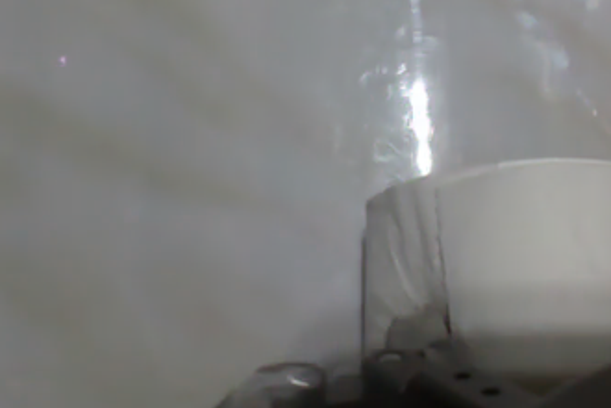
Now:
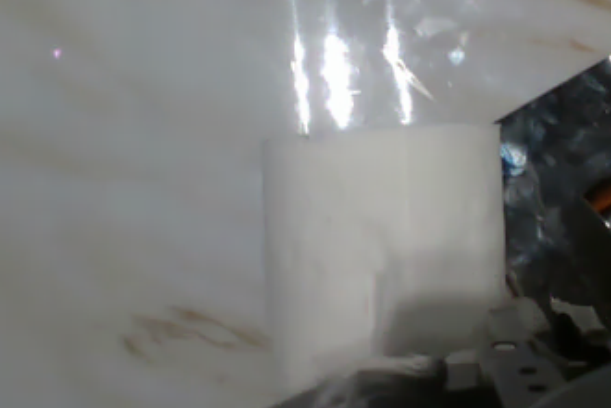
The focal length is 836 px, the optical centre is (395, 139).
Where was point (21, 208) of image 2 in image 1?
[101, 228]
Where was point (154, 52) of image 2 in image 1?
[289, 54]
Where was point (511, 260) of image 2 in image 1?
out of view
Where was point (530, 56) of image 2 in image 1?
out of view
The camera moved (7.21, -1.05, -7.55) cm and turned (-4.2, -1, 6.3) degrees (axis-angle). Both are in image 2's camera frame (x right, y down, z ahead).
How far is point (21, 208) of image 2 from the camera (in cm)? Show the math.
In image 1: (101, 228)
Lens distortion: small
Corrected for the turn = (101, 228) rotated by (4.2, 1, -6.3) degrees = (127, 197)
Shift in x = 127 - 21 = 106 px
Pixels from centre = 127 - 395 = -268 px
Depth = (focal length * move right - pixels from centre * move ahead) / shift = (836 * 7.21 - (-268) * (-7.55)) / 106 = (6027.56 - 2023.4) / 106 = 4004.16 / 106 = 37.8 cm
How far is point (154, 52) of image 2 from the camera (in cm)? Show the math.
In image 1: (289, 54)
Lens distortion: small
Corrected for the turn = (289, 54) rotated by (4.2, 1, -6.3) degrees = (291, 3)
Shift in x = 291 - 154 = 137 px
Pixels from centre = 291 - 395 = -104 px
Depth = (focal length * move right - pixels from centre * move ahead) / shift = (836 * 7.21 - (-104) * (-7.55)) / 137 = (6027.56 - 785.2) / 137 = 5242.36 / 137 = 38.3 cm
